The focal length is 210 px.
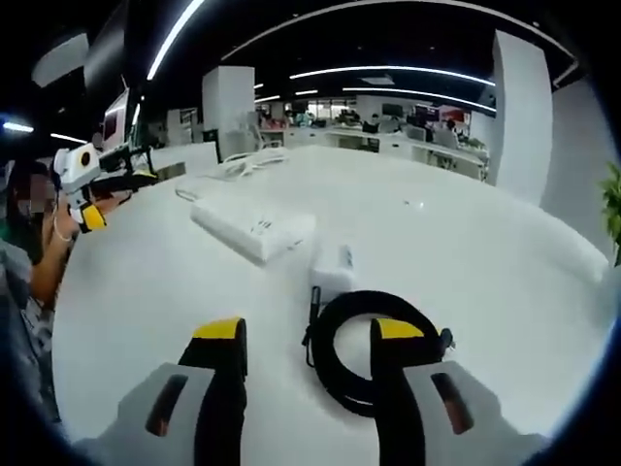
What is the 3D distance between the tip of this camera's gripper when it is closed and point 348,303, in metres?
0.022

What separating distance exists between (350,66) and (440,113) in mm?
2413

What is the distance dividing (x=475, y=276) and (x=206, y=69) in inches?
223.87

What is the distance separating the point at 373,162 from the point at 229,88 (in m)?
4.491

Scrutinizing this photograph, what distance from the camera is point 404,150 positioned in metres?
1.948

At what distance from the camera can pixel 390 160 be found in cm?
74.6

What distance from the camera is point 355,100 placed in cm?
440.4

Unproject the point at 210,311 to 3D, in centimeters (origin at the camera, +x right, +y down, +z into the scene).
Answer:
(-9.1, 7.4, 16.2)

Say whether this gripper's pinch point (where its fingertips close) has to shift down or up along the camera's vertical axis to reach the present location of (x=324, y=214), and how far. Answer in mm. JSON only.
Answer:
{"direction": "up", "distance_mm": 81}

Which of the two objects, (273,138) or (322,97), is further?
(322,97)

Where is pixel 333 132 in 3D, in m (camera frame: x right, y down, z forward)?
(0.321, -1.328, 2.545)

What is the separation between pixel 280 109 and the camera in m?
4.713

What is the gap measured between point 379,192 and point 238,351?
0.398 meters

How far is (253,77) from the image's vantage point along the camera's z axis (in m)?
3.719

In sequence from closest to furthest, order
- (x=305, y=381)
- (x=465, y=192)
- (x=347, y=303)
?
(x=305, y=381)
(x=347, y=303)
(x=465, y=192)

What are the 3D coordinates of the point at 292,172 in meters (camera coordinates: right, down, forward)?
(-0.047, -0.159, 0.544)

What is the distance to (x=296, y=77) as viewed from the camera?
4.160m

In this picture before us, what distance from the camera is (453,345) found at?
114 mm

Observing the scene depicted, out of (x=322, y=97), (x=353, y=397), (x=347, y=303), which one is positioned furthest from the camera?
(x=322, y=97)

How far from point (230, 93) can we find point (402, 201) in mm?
4761

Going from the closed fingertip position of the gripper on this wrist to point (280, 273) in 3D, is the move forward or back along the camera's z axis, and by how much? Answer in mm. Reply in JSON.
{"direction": "forward", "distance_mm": 77}

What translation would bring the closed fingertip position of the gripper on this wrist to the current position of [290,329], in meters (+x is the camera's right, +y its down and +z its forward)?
(-0.026, 0.023, 0.020)

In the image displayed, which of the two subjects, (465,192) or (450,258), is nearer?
(450,258)

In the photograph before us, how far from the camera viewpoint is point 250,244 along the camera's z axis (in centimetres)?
22.2

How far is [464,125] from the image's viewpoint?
3396 millimetres

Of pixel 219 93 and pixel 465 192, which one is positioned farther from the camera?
pixel 219 93

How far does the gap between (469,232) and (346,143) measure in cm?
276.8
